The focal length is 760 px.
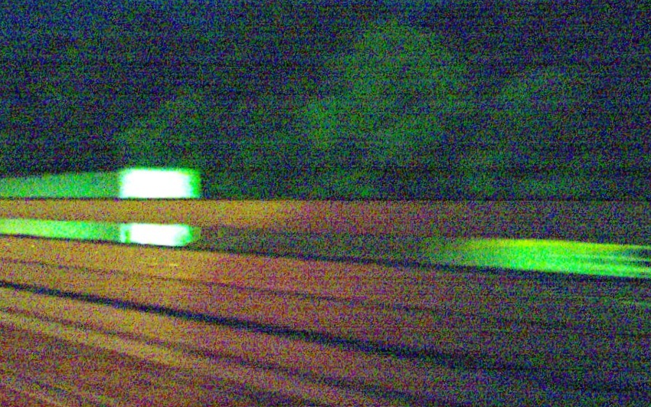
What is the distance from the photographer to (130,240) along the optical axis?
503cm

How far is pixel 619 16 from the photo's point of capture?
136 ft

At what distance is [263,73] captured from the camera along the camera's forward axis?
56253mm

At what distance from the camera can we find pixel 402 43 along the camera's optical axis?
123 feet

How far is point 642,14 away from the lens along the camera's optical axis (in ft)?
137

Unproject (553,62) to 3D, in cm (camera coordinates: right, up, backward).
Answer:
(1170, 705, -3871)

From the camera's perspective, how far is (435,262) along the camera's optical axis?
338 centimetres

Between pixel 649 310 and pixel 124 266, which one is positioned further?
pixel 124 266

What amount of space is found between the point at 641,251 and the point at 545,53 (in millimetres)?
39098

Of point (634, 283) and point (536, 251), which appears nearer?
point (634, 283)

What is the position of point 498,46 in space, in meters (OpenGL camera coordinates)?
(9.57, 8.47, -41.78)

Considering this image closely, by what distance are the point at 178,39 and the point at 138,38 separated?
6.54m

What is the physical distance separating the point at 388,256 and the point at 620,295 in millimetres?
1203

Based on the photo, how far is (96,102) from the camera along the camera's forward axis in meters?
71.4

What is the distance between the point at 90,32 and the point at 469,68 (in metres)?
39.2

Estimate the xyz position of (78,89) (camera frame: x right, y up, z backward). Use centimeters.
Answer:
(-2353, 1064, -7312)

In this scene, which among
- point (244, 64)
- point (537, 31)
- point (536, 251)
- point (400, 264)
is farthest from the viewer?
point (244, 64)

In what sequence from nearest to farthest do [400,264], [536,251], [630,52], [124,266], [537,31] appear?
1. [536,251]
2. [400,264]
3. [124,266]
4. [630,52]
5. [537,31]

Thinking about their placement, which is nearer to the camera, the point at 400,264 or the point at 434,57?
the point at 400,264

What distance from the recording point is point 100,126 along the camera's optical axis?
66.3 metres

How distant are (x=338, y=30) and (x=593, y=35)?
18244 millimetres

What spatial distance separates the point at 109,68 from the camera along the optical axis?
65520mm

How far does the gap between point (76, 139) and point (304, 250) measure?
68399 millimetres
